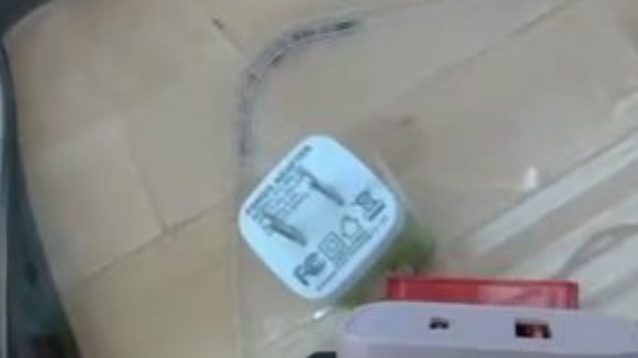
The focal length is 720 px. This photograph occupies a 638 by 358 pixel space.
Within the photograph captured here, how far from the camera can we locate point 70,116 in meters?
0.253

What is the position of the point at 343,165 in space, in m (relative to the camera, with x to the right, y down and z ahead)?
(0.006, -0.003, 0.169)

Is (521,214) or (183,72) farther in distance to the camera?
(183,72)

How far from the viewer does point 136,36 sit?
0.253m

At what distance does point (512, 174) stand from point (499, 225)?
15 millimetres

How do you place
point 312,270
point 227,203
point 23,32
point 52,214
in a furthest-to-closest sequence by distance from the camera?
point 23,32 → point 52,214 → point 227,203 → point 312,270

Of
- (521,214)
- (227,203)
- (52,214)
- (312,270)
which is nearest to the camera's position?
(312,270)

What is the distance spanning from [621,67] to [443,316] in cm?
12.7

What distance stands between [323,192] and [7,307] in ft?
0.368

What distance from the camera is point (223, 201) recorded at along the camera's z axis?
225mm

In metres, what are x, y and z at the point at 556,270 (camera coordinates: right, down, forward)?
(0.064, 0.024, 0.185)

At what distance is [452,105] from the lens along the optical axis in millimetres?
208

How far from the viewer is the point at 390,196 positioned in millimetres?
163

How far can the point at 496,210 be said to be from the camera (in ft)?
0.641

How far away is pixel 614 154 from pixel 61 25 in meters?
0.188

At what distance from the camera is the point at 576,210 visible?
7.39 inches

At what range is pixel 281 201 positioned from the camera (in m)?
0.172

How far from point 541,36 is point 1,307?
176 millimetres

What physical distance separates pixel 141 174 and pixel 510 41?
12.1cm

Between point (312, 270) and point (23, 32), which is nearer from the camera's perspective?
point (312, 270)

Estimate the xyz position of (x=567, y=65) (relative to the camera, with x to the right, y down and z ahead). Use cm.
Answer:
(7.0, -3.2, 20.0)

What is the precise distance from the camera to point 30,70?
26.4 cm

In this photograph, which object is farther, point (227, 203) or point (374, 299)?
point (227, 203)
